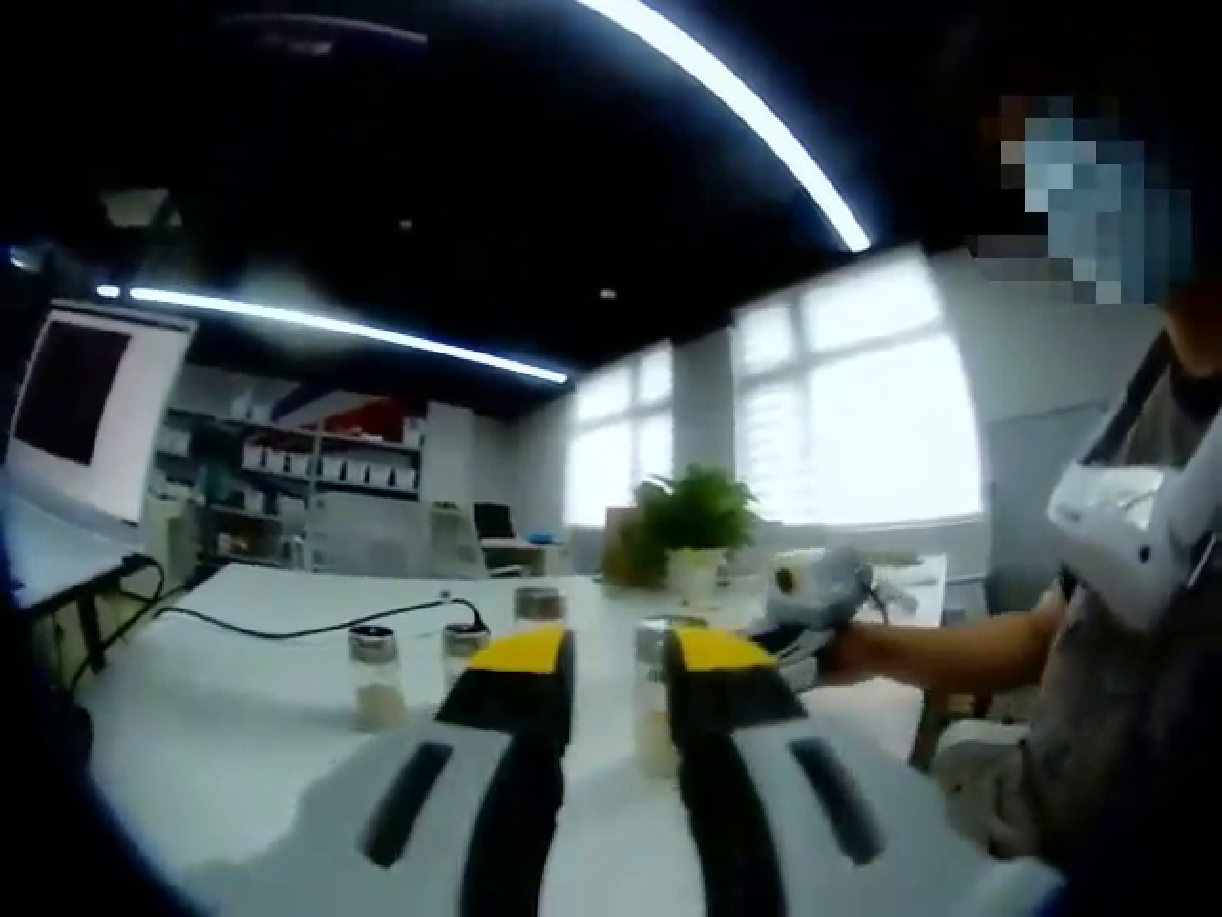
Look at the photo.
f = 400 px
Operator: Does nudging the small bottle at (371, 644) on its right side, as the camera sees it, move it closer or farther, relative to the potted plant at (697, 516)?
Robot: farther
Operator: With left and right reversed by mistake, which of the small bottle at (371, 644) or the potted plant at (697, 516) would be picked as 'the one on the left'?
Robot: the potted plant
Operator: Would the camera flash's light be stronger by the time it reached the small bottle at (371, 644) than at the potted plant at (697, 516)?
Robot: yes
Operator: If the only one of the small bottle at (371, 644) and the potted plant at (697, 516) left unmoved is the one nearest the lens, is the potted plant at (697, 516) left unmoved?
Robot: no
